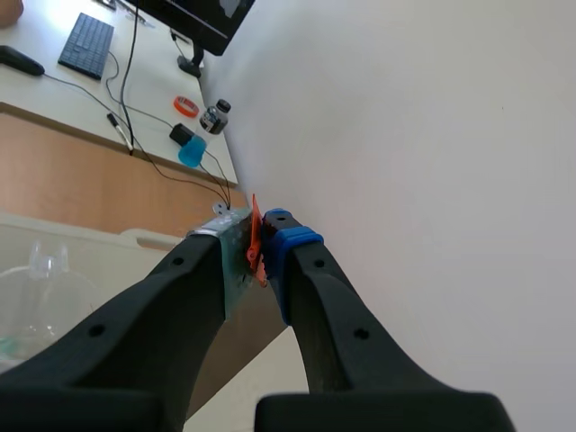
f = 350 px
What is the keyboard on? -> A white desk
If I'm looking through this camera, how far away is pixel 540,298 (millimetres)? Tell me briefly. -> Measured from the camera, pixel 540,298 is 509 millimetres away.
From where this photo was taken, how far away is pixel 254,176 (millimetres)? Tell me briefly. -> The depth of pixel 254,176 is 1134 millimetres.
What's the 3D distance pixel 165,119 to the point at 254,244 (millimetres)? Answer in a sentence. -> The point at 254,244 lies at a distance from pixel 165,119 of about 1120 millimetres.
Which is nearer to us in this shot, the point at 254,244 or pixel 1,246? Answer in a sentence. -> In this photo, of the point at 254,244 and pixel 1,246, the one closer to the camera is the point at 254,244.
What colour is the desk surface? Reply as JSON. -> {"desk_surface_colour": "white"}
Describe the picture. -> A black gripper with blue and pale wrapped tips holds something orange above a light-coloured bin, with a white desk carrying a keyboard, a monitor, cables and small items beyond it, next to a plain white wall.
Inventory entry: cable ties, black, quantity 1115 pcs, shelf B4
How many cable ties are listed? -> The entry lists 1115 pcs of cable ties.
